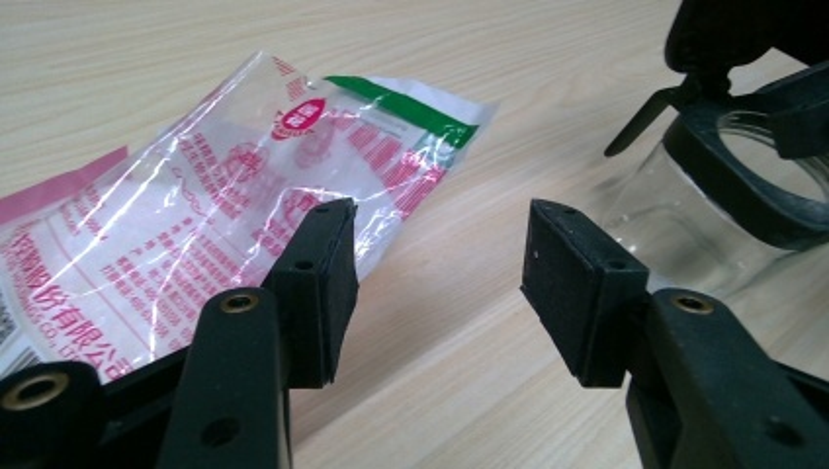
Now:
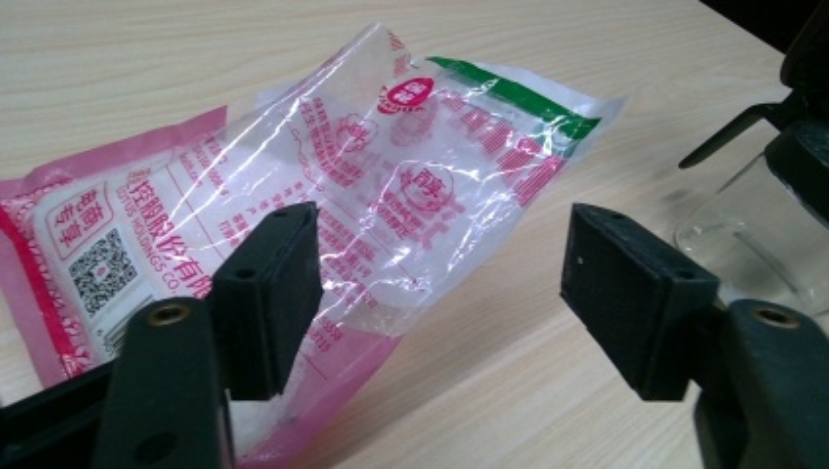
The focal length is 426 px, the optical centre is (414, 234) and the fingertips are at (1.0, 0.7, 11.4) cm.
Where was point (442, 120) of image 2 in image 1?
[337, 139]
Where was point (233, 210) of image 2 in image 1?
[116, 253]
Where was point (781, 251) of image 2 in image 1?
[707, 231]
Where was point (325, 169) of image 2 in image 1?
[217, 201]
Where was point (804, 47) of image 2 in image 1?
[680, 33]
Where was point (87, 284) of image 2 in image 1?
out of view
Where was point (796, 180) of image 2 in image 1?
[688, 164]
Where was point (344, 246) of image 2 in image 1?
[228, 278]
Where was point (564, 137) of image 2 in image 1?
[446, 147]
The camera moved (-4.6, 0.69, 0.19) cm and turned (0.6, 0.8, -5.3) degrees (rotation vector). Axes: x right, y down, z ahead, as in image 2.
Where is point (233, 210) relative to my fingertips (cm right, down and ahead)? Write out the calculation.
In image 1: (116, 253)
Lens distortion: small
With the camera's turn undone = (116, 253) rotated by (-0.6, -0.8, 5.3) degrees = (106, 230)
Disparity in x = 106 - 233 = -127 px
Pixels from centre = 106 - 414 = -308 px
Depth = (focal length × move right - pixels from centre × move ahead) / disparity = (426 × (-4.6) - (-308) × 0.19) / (-127) = (-1959.6 - (-58.52)) / (-127) = -1901.08 / (-127) = 15.0 cm
Right of the camera = (x - centre x) × depth / focal length = (233 - 414) × 15.0 / 426 = -6.4 cm
Down from the camera = (y - centre y) × depth / focal length = (210 - 234) × 15.0 / 426 = -0.8 cm
From the fingertips = (right, down, depth) - fingertips = (-6.4, -0.8, 15.0) - (1.0, 0.7, 11.4) = (-7.4, -1.5, 3.6) cm
Between the fingers? no
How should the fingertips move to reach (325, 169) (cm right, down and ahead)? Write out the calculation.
In image 1: (217, 201)
Lens distortion: small
With the camera's turn undone = (217, 201) rotated by (-0.6, -0.8, 5.3) degrees = (214, 187)
Disparity in x = 214 - 325 = -111 px
Pixels from centre = 214 - 414 = -200 px
Depth = (focal length × move right - pixels from centre × move ahead) / disparity = (426 × (-4.6) - (-200) × 0.19) / (-111) = (-1959.6 - (-38)) / (-111) = -1921.6 / (-111) = 17.3 cm
Right of the camera = (x - centre x) × depth / focal length = (325 - 414) × 17.3 / 426 = -3.6 cm
Down from the camera = (y - centre y) × depth / focal length = (169 - 234) × 17.3 / 426 = -2.6 cm
From the fingertips = (right, down, depth) - fingertips = (-3.6, -2.6, 17.3) - (1.0, 0.7, 11.4) = (-4.6, -3.3, 5.9) cm
Between the fingers? no
